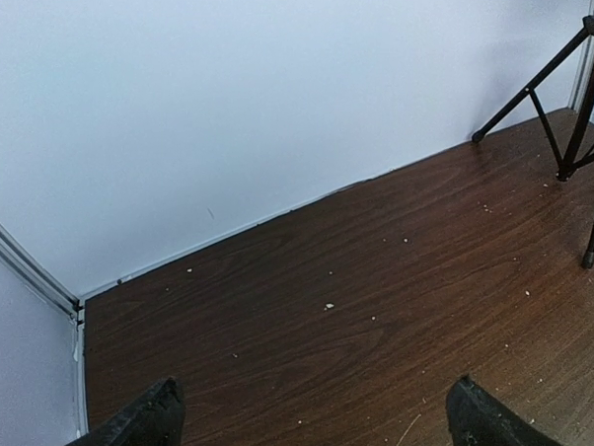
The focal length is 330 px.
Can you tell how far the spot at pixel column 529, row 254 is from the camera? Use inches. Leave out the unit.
14.6
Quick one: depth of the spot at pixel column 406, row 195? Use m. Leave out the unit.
0.485
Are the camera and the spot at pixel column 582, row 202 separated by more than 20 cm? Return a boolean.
true
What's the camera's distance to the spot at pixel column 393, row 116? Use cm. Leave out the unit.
47.4
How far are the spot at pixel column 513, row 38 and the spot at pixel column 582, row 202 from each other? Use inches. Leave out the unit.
12.1
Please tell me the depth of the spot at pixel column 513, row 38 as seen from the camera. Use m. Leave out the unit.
0.437
